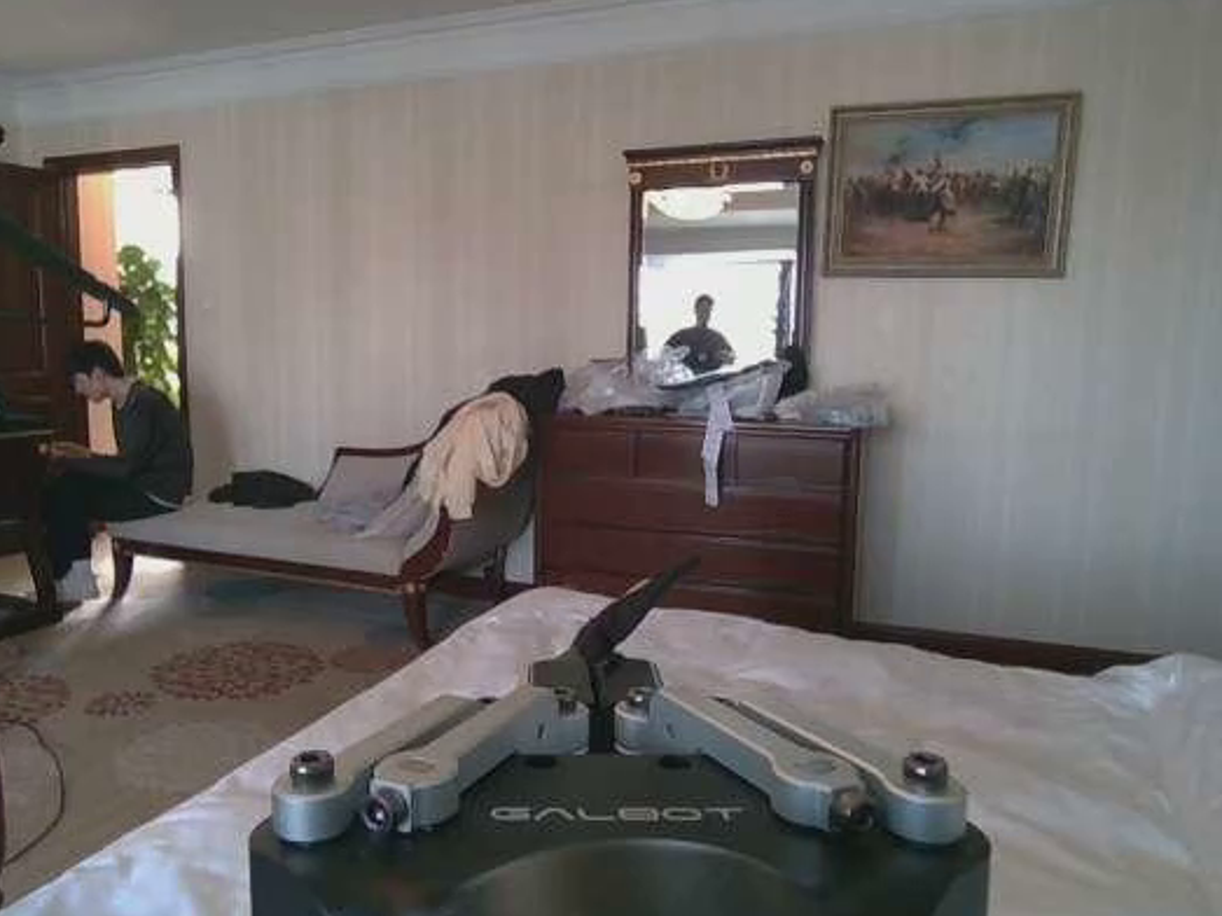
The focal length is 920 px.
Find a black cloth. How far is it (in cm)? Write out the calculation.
Location: (155, 459)
Edges: (126, 481), (159, 393)
Size in pixels = √((159 − 126)² + (481 − 393)²) = 94 px
Physical size ≈ 40.2 cm
Depth = focal length × physical size / size in pixels = 920 × 40.2 / 94 = 393.4 cm
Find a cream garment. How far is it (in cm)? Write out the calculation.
Location: (482, 445)
Edges: (426, 500), (519, 408)
Size in pixels = √((519 − 426)² + (500 − 408)²) = 131 px
Physical size ≈ 47.7 cm
Depth = focal length × physical size / size in pixels = 920 × 47.7 / 131 = 335.0 cm
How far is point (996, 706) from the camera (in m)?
1.382
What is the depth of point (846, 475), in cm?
303.1
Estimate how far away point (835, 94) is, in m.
3.373
